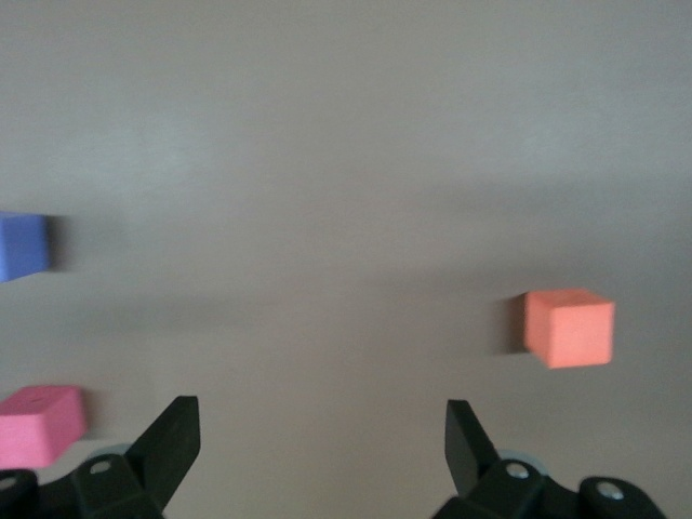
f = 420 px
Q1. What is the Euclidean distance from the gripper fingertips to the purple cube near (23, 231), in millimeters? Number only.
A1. 401

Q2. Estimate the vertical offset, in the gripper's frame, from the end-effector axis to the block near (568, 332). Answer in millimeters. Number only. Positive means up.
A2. -25

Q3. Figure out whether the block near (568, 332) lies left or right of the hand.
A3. right

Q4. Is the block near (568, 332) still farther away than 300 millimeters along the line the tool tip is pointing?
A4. Nope

